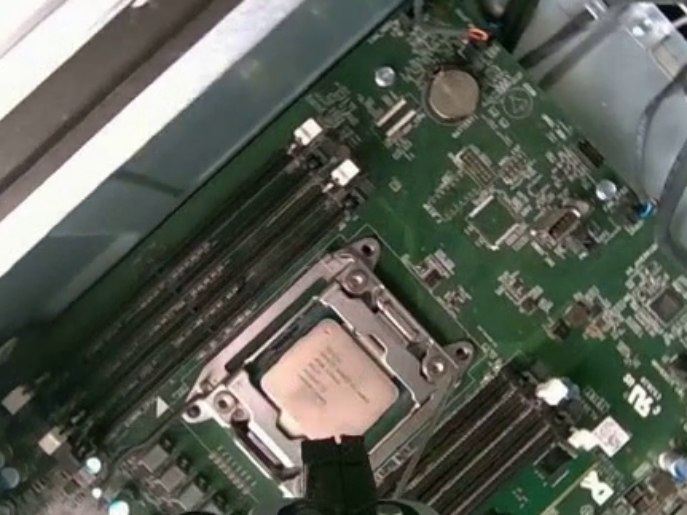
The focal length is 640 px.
(1) Checking: how far is the chip at (322, 381) from my camera right now, in inches? Roughly is fine.
Solution: Roughly 10 inches from the viewpoint.
(2) Across, is the chip at (322, 381) bigger than 4 inches? (Y/N)
Solution: N
